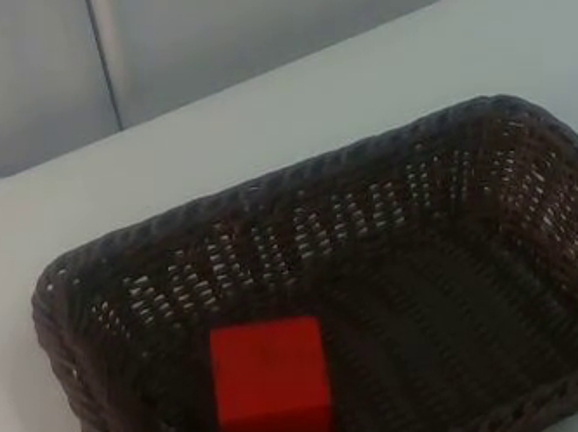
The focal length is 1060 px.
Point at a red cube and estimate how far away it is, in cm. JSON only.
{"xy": [268, 365], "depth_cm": 47.6}
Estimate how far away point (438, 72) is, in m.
0.714
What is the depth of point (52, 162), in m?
0.642
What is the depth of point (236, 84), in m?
0.737
